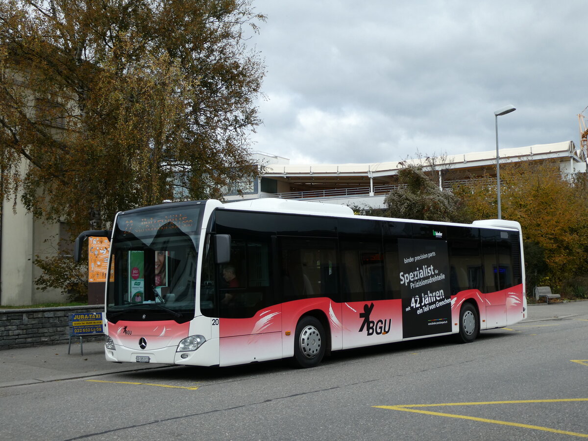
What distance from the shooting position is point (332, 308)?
38.4 ft

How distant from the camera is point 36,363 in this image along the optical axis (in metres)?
12.4

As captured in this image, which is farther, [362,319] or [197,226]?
[362,319]

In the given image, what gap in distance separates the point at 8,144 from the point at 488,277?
15004 millimetres

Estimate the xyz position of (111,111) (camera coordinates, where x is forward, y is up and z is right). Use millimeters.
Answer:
(19094, 3265, -5477)

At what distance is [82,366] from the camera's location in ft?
39.6

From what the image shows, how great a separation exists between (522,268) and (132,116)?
463 inches

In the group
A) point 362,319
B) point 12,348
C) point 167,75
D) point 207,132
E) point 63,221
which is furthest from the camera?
point 63,221

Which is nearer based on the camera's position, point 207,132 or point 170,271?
point 170,271

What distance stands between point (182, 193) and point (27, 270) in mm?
10325

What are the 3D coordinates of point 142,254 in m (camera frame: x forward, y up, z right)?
(10.39, -0.56, -2.48)

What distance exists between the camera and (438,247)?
1472 cm

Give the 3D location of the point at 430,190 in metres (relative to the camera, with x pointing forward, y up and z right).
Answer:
(33.44, 1.59, 7.22)

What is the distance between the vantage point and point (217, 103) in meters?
22.2

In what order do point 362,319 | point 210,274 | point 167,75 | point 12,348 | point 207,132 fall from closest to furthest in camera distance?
point 210,274 → point 362,319 → point 12,348 → point 167,75 → point 207,132

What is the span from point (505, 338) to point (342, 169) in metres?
50.9

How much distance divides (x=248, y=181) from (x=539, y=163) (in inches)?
1066

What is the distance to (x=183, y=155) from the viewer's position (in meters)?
20.5

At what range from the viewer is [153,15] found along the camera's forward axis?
71.7 feet

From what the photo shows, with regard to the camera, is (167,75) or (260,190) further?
(260,190)

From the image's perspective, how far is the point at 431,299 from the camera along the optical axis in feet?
46.8

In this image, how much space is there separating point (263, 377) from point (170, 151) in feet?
34.6

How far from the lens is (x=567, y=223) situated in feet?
108
